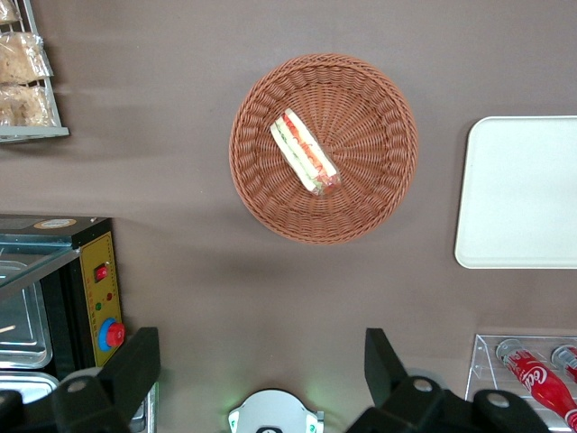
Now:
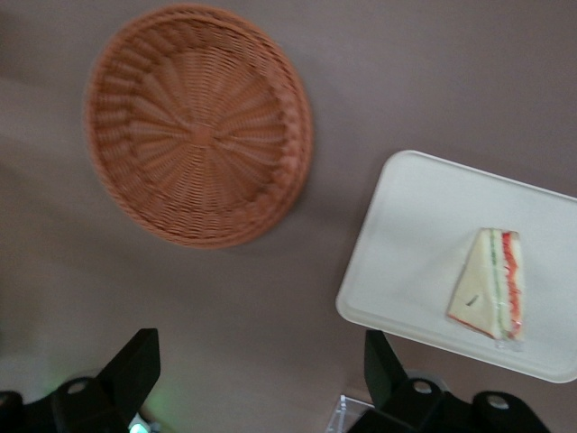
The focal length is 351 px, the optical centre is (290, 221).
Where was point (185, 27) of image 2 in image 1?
[297, 74]
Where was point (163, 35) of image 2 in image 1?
[279, 86]
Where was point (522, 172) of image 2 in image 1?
out of view
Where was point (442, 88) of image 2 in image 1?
[498, 63]
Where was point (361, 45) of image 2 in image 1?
[428, 49]
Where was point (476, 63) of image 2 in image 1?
[521, 36]
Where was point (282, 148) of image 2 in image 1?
[386, 145]
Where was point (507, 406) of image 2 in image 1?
on the gripper
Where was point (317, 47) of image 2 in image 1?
[394, 60]
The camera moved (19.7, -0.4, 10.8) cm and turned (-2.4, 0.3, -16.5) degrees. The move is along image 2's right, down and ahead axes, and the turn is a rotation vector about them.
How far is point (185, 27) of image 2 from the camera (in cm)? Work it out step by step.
Same point in image 1: (297, 74)
Lens distortion: small
Corrected for the turn = (297, 74) rotated by (2.4, -0.3, 16.5) degrees = (340, 65)
Disparity in x = 340 - 185 = 155 px
Pixels from centre = 340 - 290 = 50 px
Depth = (focal length · move right - pixels from centre · move ahead) / disparity = (351 · 19.7 - 50 · 10.8) / 155 = (6914.7 - 540) / 155 = 6374.7 / 155 = 41.1 cm
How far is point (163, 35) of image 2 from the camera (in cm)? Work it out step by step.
Same point in image 1: (279, 86)
Lens distortion: small
Corrected for the turn = (279, 86) rotated by (2.4, -0.3, 16.5) degrees = (319, 71)
Disparity in x = 319 - 163 = 156 px
Pixels from centre = 319 - 290 = 29 px
Depth = (focal length · move right - pixels from centre · move ahead) / disparity = (351 · 19.7 - 29 · 10.8) / 156 = (6914.7 - 313.2) / 156 = 6601.5 / 156 = 42.3 cm
